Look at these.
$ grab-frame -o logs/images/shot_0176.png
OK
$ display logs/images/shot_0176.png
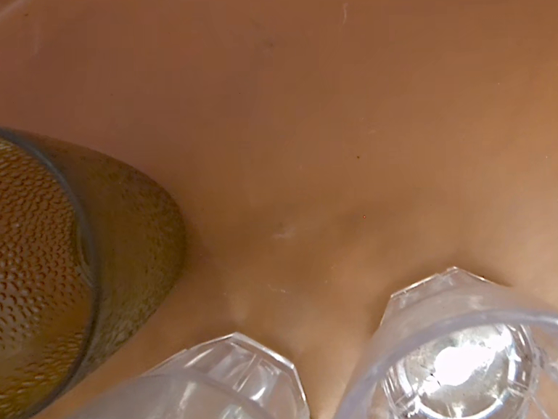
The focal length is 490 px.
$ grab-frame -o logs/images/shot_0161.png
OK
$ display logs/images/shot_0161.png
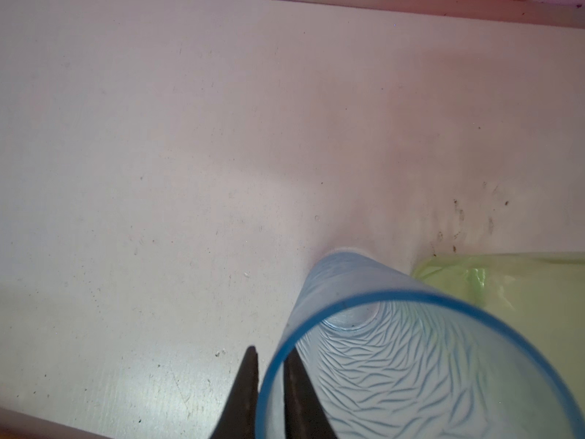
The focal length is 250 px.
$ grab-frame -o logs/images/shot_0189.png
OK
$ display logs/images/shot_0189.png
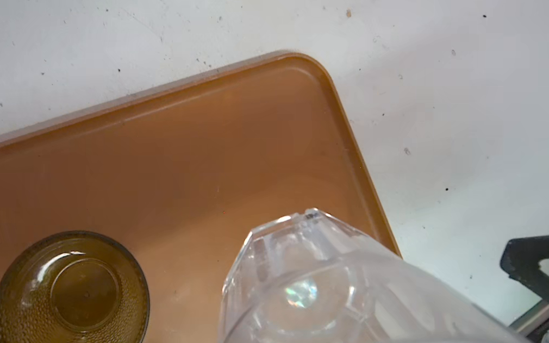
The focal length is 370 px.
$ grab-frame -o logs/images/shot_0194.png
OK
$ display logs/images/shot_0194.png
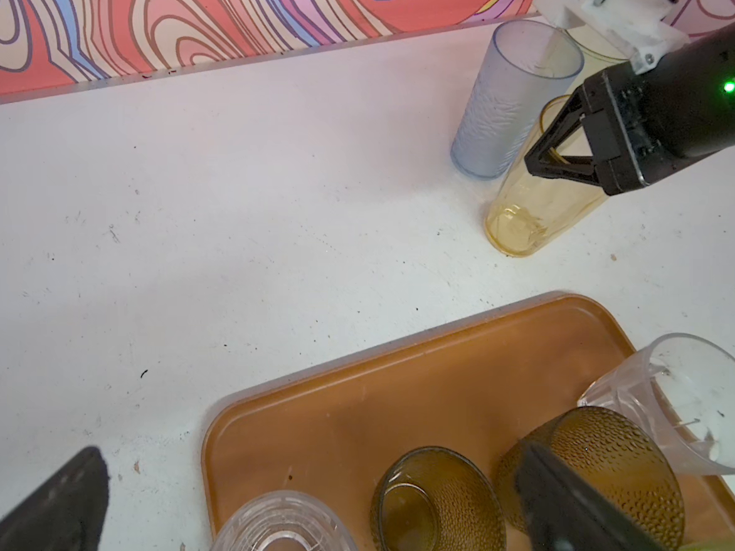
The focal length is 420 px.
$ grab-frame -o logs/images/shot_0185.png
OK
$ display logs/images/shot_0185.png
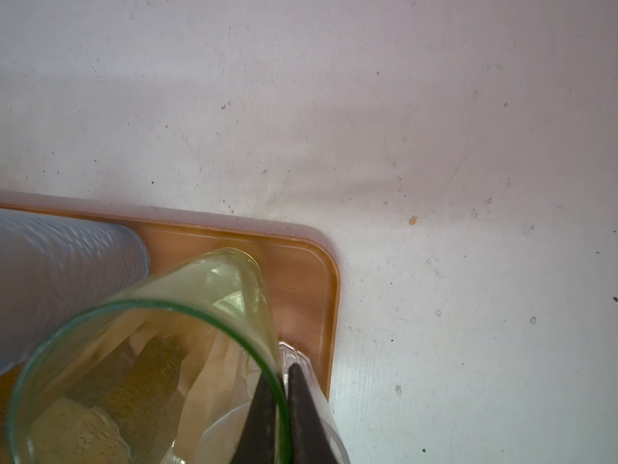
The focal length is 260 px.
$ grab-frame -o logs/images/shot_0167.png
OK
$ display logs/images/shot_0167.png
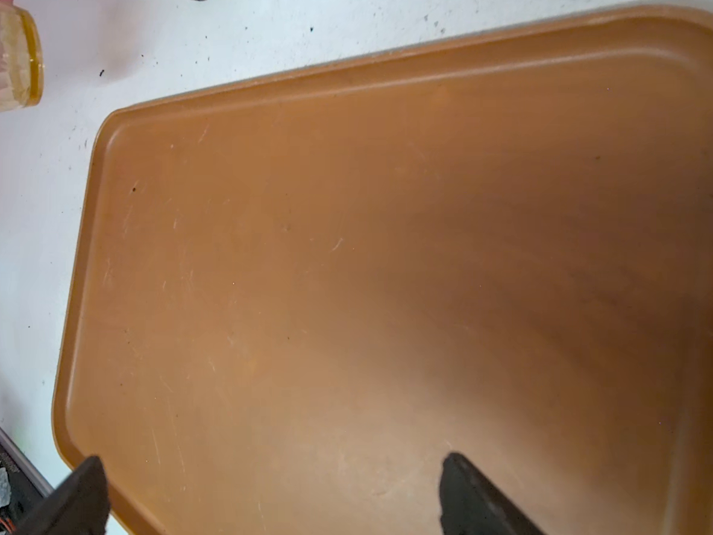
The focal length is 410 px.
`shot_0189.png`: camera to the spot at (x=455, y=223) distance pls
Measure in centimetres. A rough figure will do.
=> 39 cm
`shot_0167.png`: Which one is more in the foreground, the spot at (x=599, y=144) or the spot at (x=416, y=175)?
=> the spot at (x=599, y=144)
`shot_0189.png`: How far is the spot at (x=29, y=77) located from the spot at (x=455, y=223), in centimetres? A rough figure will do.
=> 39 cm
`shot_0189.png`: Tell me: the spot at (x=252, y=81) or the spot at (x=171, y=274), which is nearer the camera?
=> the spot at (x=171, y=274)
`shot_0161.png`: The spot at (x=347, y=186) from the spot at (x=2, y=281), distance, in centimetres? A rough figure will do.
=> 33 cm
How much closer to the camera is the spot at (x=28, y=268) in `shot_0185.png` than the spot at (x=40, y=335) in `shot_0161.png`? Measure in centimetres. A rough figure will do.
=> 10 cm
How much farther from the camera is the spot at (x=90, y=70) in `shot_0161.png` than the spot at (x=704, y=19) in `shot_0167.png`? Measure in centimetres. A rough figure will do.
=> 7 cm
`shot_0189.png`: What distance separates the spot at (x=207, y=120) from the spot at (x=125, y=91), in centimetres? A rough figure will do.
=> 7 cm
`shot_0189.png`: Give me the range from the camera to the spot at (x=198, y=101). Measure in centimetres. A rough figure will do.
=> 29 cm
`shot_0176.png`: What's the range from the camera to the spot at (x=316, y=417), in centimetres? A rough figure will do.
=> 20 cm
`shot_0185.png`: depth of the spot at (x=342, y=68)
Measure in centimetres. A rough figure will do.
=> 22 cm
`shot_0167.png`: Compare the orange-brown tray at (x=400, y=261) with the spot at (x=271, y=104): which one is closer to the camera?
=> the orange-brown tray at (x=400, y=261)
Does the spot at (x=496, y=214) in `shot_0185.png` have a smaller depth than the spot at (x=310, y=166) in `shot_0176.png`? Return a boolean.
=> false
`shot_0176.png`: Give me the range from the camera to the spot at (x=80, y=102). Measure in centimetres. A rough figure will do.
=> 21 cm
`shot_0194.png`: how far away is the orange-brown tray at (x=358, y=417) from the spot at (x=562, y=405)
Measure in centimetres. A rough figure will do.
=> 17 cm
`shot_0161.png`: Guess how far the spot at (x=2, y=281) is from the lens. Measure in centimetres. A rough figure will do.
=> 20 cm
